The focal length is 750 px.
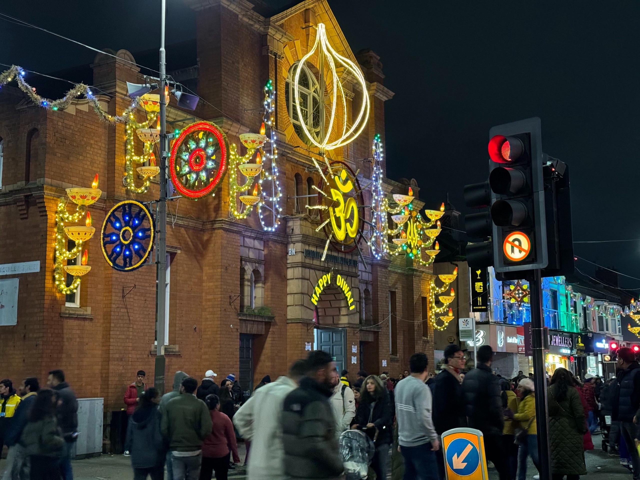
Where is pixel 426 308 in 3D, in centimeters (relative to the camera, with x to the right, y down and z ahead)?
(538, 345, 3812)

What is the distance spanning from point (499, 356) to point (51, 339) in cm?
3445

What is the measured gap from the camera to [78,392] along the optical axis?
20.1 meters

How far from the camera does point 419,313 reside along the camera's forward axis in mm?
36719

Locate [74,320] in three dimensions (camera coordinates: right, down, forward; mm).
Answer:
(-6569, 2148, 20125)

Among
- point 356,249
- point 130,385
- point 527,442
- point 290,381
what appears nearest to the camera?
point 290,381

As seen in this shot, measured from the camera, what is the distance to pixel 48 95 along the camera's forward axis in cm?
2564

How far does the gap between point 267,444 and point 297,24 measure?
84.7 ft

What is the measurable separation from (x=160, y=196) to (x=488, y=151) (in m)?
12.0

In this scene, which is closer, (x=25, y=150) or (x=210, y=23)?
(x=25, y=150)

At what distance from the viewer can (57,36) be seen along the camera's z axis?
19328 millimetres

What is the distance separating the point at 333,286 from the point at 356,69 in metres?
8.54

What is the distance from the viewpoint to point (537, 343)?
6363 millimetres

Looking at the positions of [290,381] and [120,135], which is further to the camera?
[120,135]

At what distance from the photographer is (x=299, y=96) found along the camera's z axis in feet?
98.6

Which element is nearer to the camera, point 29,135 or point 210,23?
point 29,135

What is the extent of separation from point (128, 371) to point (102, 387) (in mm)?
844

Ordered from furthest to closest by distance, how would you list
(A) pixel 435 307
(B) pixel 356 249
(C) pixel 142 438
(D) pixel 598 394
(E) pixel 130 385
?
(A) pixel 435 307
(B) pixel 356 249
(D) pixel 598 394
(E) pixel 130 385
(C) pixel 142 438

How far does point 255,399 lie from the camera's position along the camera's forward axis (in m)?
6.49

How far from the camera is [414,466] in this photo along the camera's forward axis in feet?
30.7

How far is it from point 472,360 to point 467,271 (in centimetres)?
519

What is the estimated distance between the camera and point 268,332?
2638 centimetres

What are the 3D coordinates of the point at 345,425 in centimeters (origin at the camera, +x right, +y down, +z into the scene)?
(42, 300, 1212)
